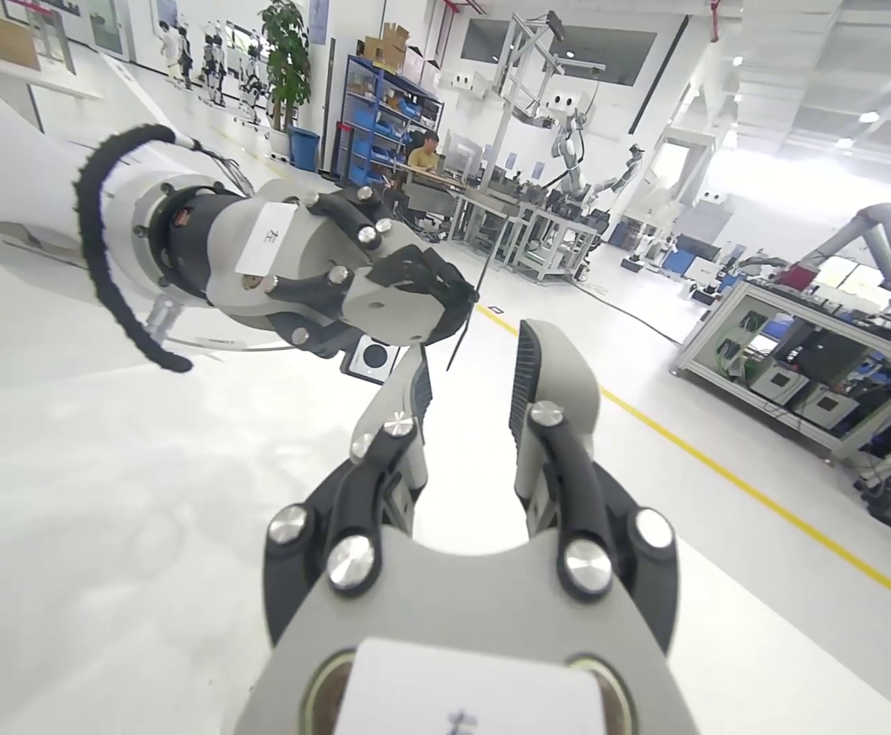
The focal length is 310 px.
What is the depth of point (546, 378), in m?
0.094
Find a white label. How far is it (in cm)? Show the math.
Location: (267, 236)
Edges: (250, 275), (282, 203)
Size in pixels = √((282 - 250)² + (275 - 203)²) = 79 px
Physical size ≈ 3.9 cm
Depth = focal length · physical size / size in pixels = 310 · 3.9 / 79 = 15.3 cm
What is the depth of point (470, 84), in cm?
479.2
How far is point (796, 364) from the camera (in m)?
2.469
